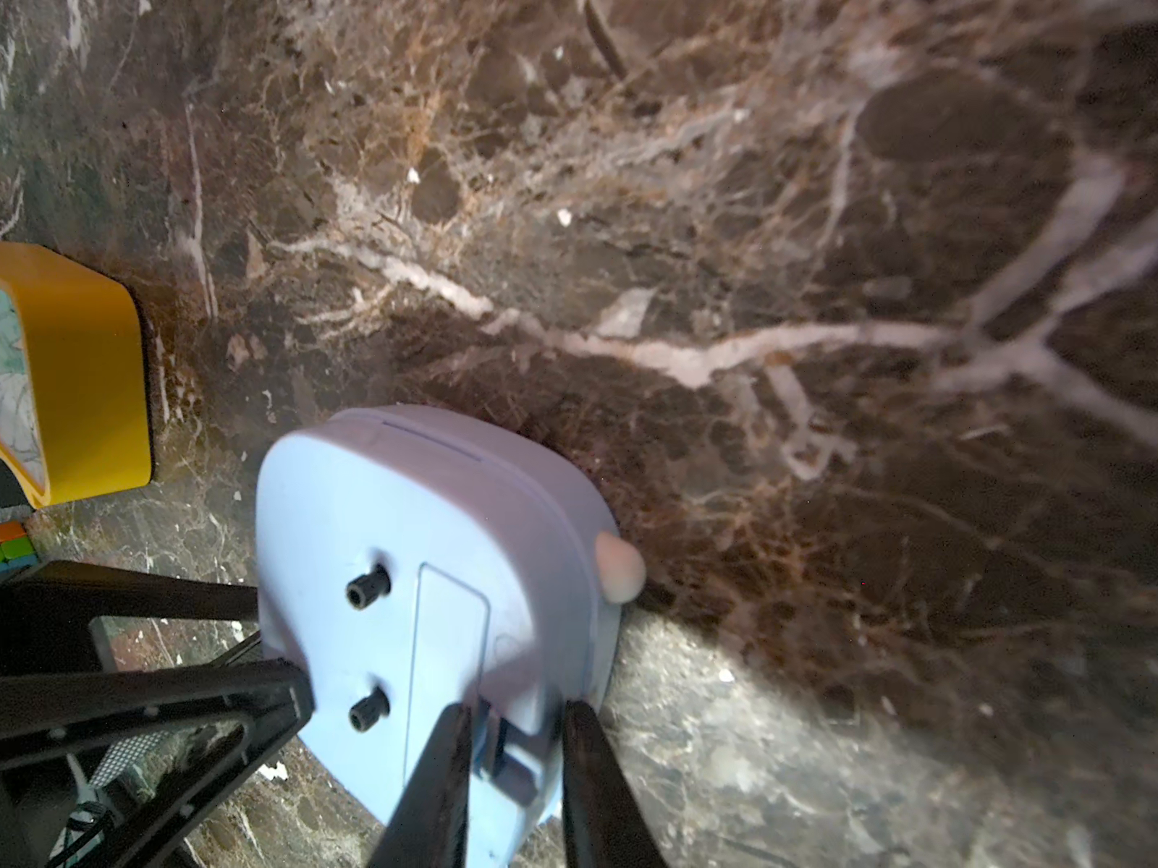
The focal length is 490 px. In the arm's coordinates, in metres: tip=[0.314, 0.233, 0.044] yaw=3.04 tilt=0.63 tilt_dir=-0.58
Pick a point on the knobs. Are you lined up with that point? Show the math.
Knobs: pixel (367, 586)
Spot straight below the gripper: (515, 723)
Offset right in the picture ≈ -0.029 m
Offset up in the picture ≈ 0.023 m
Picture right, in the arm's axes = (cos(yaw), sin(yaw)) = (cos(3.04), sin(3.04)) = (-0.995, 0.101)
Picture up, in the arm's axes = (-sin(yaw), cos(yaw)) = (-0.101, -0.995)
Move = offset right × picture right + offset up × picture up = -0.029 × (-0.995, 0.101) + 0.023 × (-0.101, -0.995) = (0.027, -0.026) m
Target = tip + move = (0.314, 0.233) + (0.027, -0.026) = (0.341, 0.207) m
Distance to move = √(0.027² + (-0.026)²) = 0.037 m
Lined up (within 0.02 m)? 0.037 ≥ 0.02, so no
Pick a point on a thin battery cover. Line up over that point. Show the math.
Thin battery cover: pixel (449, 638)
Spot straight below the gripper: (515, 723)
Offset right in the picture ≈ -0.013 m
Offset up in the picture ≈ 0.015 m
Picture right, in the arm's axes = (cos(yaw), sin(yaw)) = (cos(3.04), sin(3.04)) = (-0.995, 0.101)
Picture up, in the arm's axes = (-sin(yaw), cos(yaw)) = (-0.101, -0.995)
Move = offset right × picture right + offset up × picture up = -0.013 × (-0.995, 0.101) + 0.015 × (-0.101, -0.995) = (0.011, -0.016) m
Target = tip + move = (0.314, 0.233) + (0.011, -0.016) = (0.325, 0.217) m
Distance to move = √(0.011² + (-0.016)²) = 0.019 m
Already lined up (within 0.02 m)? 0.019 < 0.02, so yes
